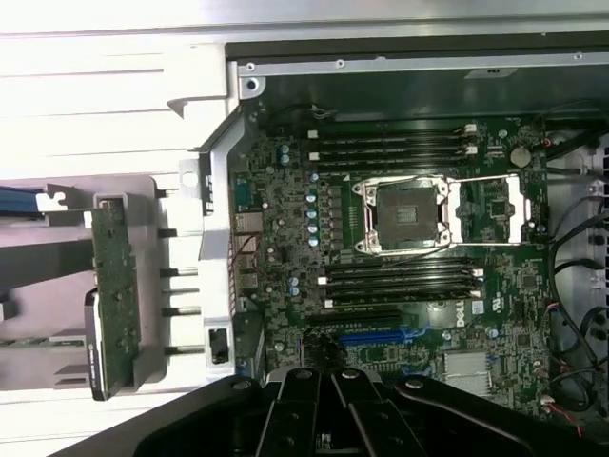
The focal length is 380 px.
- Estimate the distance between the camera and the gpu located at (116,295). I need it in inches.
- 12.3 inches
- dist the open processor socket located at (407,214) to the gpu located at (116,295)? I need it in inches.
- 10.7 inches
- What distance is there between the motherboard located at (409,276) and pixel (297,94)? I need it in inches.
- 8.0 inches
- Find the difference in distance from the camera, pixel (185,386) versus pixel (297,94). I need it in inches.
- 4.9 inches
